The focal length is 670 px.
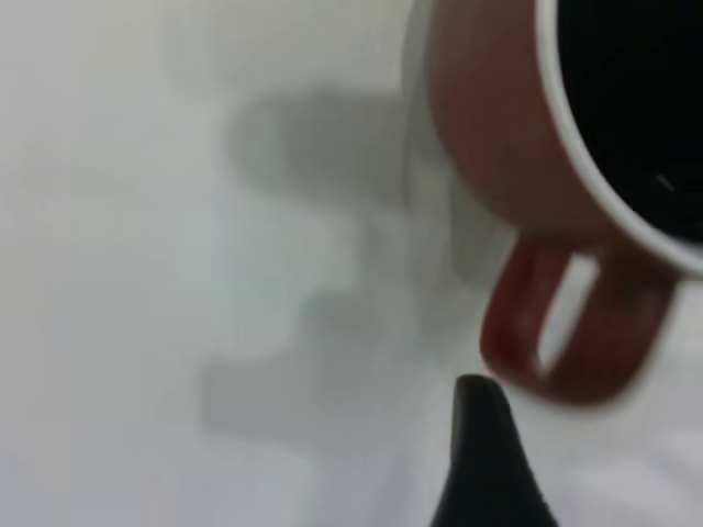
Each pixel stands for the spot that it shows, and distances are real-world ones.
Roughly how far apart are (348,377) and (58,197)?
11.0cm

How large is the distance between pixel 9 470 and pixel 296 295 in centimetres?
11.9

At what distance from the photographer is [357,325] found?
8.68 inches

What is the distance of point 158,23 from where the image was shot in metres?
0.204

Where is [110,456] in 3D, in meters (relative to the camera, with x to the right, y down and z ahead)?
(-0.086, 0.064, 0.234)

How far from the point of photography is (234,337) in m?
0.223

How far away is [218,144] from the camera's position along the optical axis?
0.690 feet

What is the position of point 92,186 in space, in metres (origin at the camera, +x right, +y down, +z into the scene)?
(-0.084, -0.027, 0.215)

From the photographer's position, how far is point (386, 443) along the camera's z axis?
22.9cm

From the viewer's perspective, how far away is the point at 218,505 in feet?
0.777

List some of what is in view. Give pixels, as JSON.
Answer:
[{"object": "handle", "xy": [571, 329]}]

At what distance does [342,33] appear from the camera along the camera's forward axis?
7.94 inches

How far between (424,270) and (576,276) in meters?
0.048

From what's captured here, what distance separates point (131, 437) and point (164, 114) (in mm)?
110

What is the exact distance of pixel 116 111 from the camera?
21.0cm
